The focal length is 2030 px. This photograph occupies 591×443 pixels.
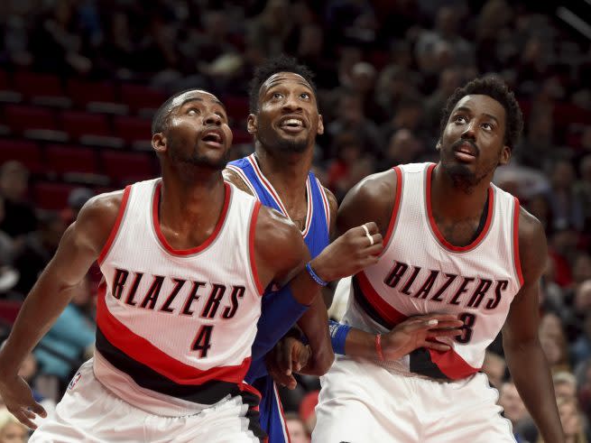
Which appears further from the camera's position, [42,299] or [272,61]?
[272,61]

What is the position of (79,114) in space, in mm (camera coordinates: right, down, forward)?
(-2314, -1152, 21745)

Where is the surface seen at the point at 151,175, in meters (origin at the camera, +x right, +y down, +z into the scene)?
(-1.47, -0.47, 20.67)

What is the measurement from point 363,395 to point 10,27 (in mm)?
15669

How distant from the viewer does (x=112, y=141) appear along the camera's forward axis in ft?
70.3

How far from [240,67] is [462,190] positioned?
51.0 feet

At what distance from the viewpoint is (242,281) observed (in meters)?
7.25

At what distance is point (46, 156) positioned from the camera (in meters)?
20.4

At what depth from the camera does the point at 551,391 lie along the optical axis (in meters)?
8.76

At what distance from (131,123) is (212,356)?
48.7ft

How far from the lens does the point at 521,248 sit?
8.29 meters

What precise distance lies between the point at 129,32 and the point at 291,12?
2.25m

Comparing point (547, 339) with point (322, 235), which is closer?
point (322, 235)

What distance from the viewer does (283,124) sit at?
8406 millimetres

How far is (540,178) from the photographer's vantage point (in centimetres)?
2136

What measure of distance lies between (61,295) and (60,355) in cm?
710

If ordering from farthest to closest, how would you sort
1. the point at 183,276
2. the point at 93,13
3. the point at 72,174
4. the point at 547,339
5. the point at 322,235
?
the point at 93,13 → the point at 72,174 → the point at 547,339 → the point at 322,235 → the point at 183,276

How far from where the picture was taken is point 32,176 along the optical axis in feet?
63.7

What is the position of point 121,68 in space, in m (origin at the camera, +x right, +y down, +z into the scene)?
(-2.02, -1.78, 23.54)

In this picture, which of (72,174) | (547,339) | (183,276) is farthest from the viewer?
(72,174)

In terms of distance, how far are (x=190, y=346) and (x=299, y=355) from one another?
2.51 ft

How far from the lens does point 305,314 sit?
25.5 feet
